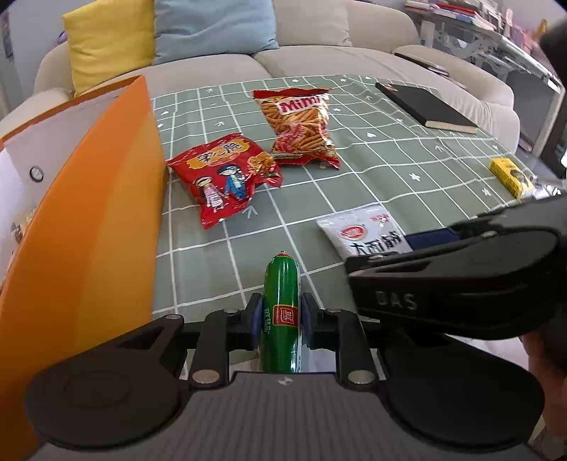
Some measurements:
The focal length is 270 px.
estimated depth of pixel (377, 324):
9 centimeters
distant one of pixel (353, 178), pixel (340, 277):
Pixel (353, 178)
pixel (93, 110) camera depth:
19 centimeters
